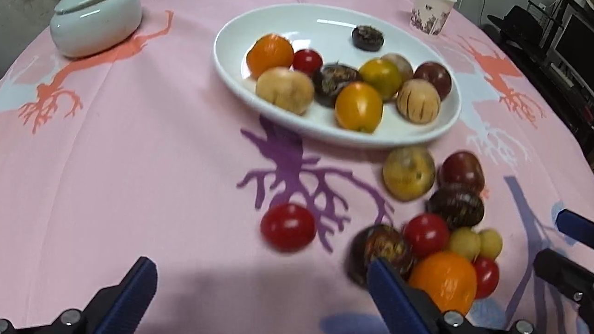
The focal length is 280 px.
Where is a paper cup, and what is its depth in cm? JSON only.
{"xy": [434, 3], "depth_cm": 30.2}
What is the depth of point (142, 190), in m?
0.19
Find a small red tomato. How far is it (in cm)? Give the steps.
Location: (288, 226)
Edges: (261, 233), (314, 222)
Apparent span = √((314 − 261)² + (233 − 222)²) = 54 px
Real span ≈ 3.1 cm
Depth = focal length × real span ÷ apparent span = 280 × 3.1 ÷ 54 = 16.1 cm
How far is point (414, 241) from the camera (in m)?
0.16
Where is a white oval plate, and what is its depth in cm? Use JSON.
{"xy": [319, 27], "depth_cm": 31.8}
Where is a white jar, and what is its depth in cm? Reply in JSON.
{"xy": [103, 11], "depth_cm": 26.8}
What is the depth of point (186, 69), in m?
0.27
